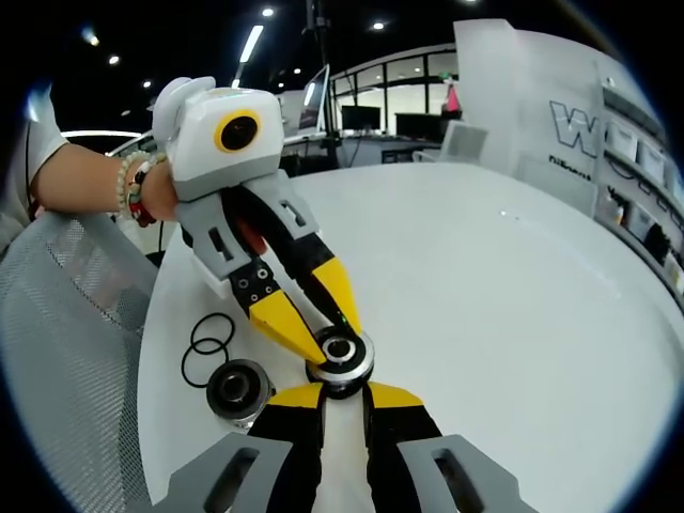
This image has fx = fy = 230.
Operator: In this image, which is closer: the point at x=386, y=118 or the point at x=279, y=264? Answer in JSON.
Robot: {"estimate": "point at x=279, y=264"}
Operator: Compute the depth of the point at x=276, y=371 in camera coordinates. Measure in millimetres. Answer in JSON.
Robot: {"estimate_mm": 134}
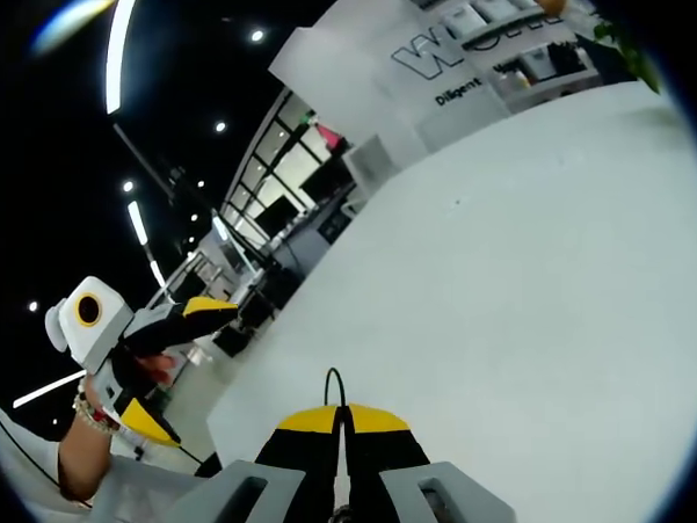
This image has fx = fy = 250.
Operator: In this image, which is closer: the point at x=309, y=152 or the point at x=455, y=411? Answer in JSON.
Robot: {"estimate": "point at x=455, y=411"}
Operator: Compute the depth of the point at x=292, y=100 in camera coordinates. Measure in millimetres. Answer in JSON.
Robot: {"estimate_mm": 2995}
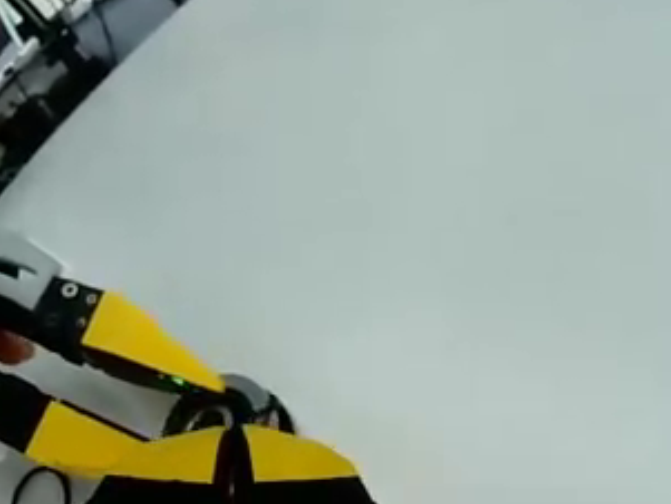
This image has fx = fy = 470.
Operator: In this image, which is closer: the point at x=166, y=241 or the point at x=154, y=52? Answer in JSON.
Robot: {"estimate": "point at x=166, y=241"}
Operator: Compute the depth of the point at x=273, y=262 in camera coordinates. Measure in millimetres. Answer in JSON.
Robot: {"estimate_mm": 200}
